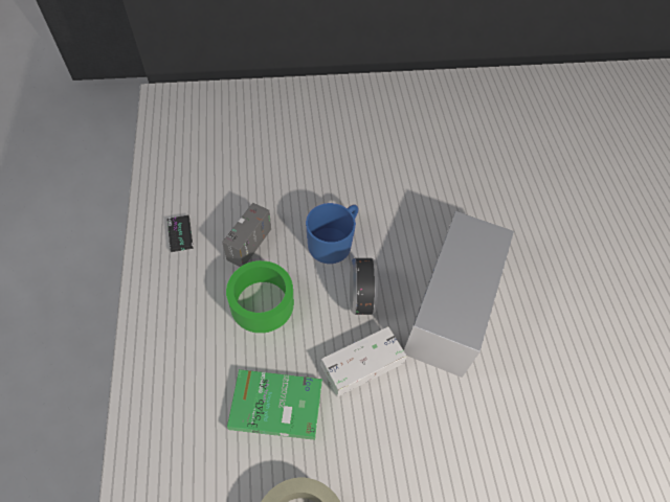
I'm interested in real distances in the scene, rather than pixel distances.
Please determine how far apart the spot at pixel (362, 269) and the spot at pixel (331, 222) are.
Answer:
0.151 m
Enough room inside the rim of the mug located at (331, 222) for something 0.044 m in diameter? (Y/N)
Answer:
Y
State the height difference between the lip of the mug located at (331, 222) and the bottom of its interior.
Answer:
0.061 m
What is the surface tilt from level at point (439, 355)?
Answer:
90°
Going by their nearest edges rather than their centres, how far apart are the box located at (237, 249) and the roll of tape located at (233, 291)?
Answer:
0.022 m
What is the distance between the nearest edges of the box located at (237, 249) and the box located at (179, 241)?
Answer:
0.060 m
